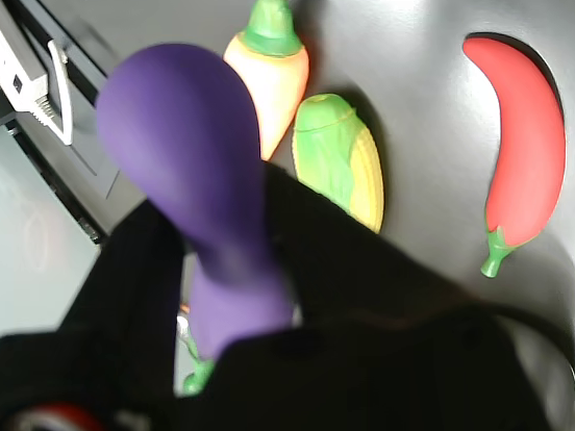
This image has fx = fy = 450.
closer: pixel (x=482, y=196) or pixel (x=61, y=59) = pixel (x=482, y=196)
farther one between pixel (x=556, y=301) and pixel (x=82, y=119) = pixel (x=82, y=119)
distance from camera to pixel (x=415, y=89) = 23.8 centimetres
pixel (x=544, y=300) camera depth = 26.4 centimetres
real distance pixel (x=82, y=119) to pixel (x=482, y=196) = 37.7 centimetres
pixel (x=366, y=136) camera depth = 25.7 centimetres
